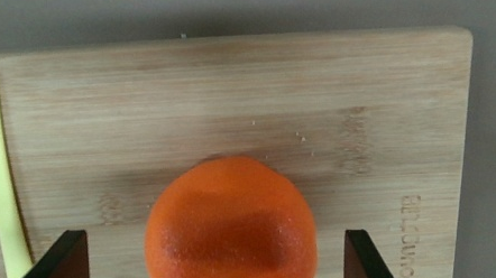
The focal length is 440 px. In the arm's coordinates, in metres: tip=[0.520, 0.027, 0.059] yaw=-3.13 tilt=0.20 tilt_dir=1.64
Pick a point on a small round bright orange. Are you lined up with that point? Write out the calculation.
Small round bright orange: at (231, 247)
Where the gripper would land: (217, 235)
Error right in the picture ≈ 0.006 m
Error up in the picture ≈ -0.004 m
Picture right, in the arm's axes = (cos(yaw), sin(yaw)) = (cos(-3.13), sin(-3.13)) = (-1.000, -0.012)
Picture up, in the arm's axes = (-sin(yaw), cos(yaw)) = (0.012, -1.000)
Move = error right * picture right + error up * picture up = 0.006 * (-1.000, -0.012) + (-0.004) * (0.012, -1.000) = (-0.006, 0.004) m
New position = tip + move = (0.520, 0.027) + (-0.006, 0.004) = (0.514, 0.031) m
Distance to move = sqrt((-0.006)^2 + 0.004^2) = 0.007 m
Lined up (within 0.02 m)? 0.007 < 0.02, so yes
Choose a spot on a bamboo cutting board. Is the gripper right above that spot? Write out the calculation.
Bamboo cutting board: at (376, 105)
Where the gripper would land: (217, 235)
Error right in the picture ≈ 0.075 m
Error up in the picture ≈ 0.032 m
Picture right, in the arm's axes = (cos(yaw), sin(yaw)) = (cos(-3.13), sin(-3.13)) = (-1.000, -0.012)
Picture up, in the arm's axes = (-sin(yaw), cos(yaw)) = (0.012, -1.000)
Move = error right * picture right + error up * picture up = 0.075 * (-1.000, -0.012) + 0.032 * (0.012, -1.000) = (-0.075, -0.033) m
New position = tip + move = (0.520, 0.027) + (-0.075, -0.033) = (0.445, -0.006) m
Distance to move = sqrt((-0.075)^2 + (-0.033)^2) = 0.082 m
Lined up (within 0.02 m)? 0.082 >= 0.02, so no
